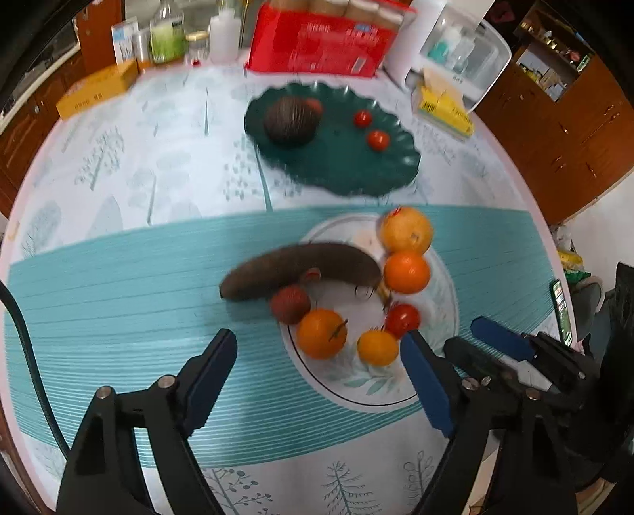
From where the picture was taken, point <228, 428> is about 15.8cm away.
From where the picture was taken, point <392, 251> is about 22.7cm away.
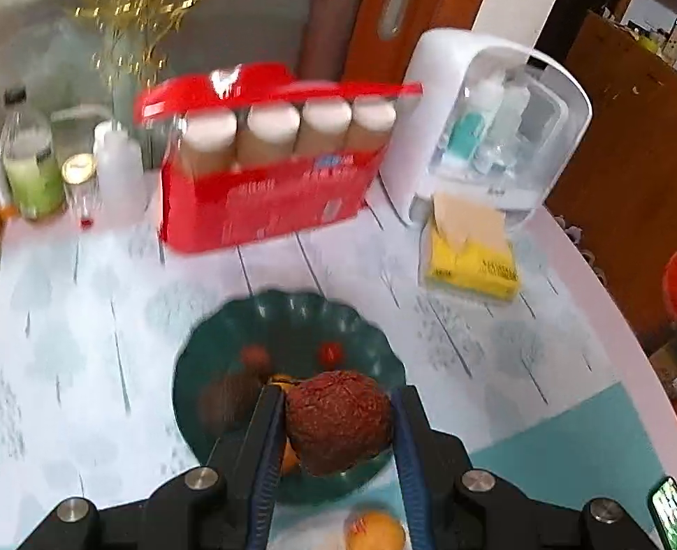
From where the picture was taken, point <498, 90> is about 56.7cm away.
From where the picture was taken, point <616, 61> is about 156.6cm away.
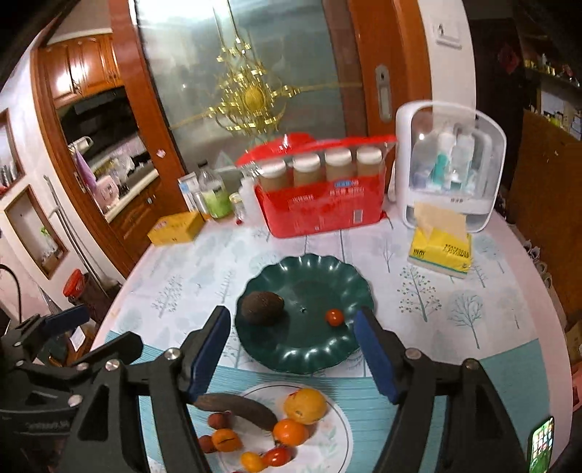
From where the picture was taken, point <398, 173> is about 44.9cm away.
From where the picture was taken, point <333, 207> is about 47.5cm away.
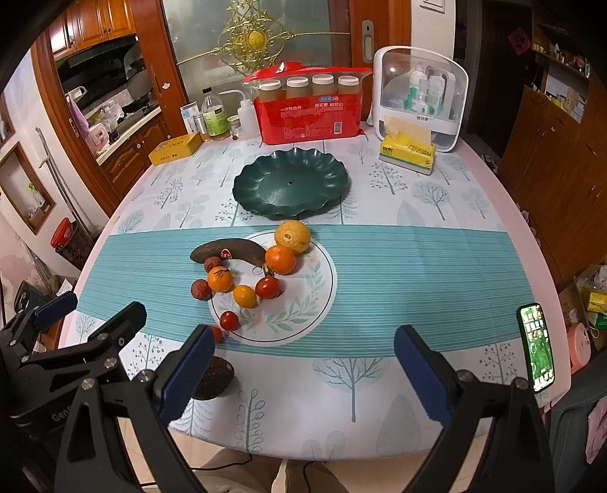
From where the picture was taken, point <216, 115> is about 60.2cm away.
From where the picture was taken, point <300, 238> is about 34.2cm away.
